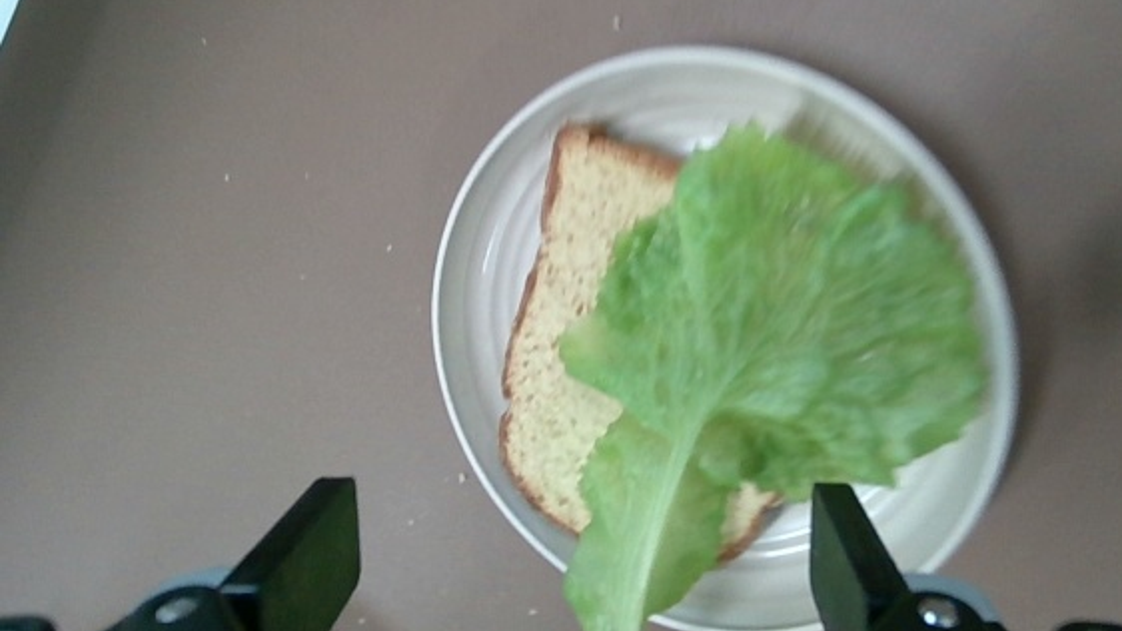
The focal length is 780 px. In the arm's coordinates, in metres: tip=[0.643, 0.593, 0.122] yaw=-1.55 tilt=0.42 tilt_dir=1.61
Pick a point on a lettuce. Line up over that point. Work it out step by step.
Lettuce: at (783, 340)
Where the gripper would land: (706, 391)
Offset right in the image ≈ 0.021 m
Offset up in the image ≈ 0.017 m
Image right, in the arm's axes = (cos(yaw), sin(yaw)) = (cos(-1.55), sin(-1.55)) = (0.021, -1.000)
Image up, in the arm's axes = (-sin(yaw), cos(yaw)) = (1.000, 0.021)
Move = offset right × image right + offset up × image up = 0.021 × (0.021, -1.000) + 0.017 × (1.000, 0.021) = (0.017, -0.021) m
Target = tip + move = (0.643, 0.593) + (0.017, -0.021) = (0.660, 0.572) m
Length of the move = √(0.017² + (-0.021)²) = 0.027 m
Lined up before the move (within 0.02 m)? 0.027 ≥ 0.02, so no
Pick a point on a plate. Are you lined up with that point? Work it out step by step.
Plate: at (671, 96)
Where the gripper would land: (706, 391)
Offset right in the image ≈ -0.022 m
Offset up in the image ≈ 0.088 m
Image right, in the arm's axes = (cos(yaw), sin(yaw)) = (cos(-1.55), sin(-1.55)) = (0.021, -1.000)
Image up, in the arm's axes = (-sin(yaw), cos(yaw)) = (1.000, 0.021)
Move = offset right × image right + offset up × image up = -0.022 × (0.021, -1.000) + 0.088 × (1.000, 0.021) = (0.088, 0.024) m
Target = tip + move = (0.643, 0.593) + (0.088, 0.024) = (0.731, 0.617) m
Length of the move = √(0.088² + 0.024²) = 0.091 m
Lined up (within 0.02 m)? 0.091 ≥ 0.02, so no
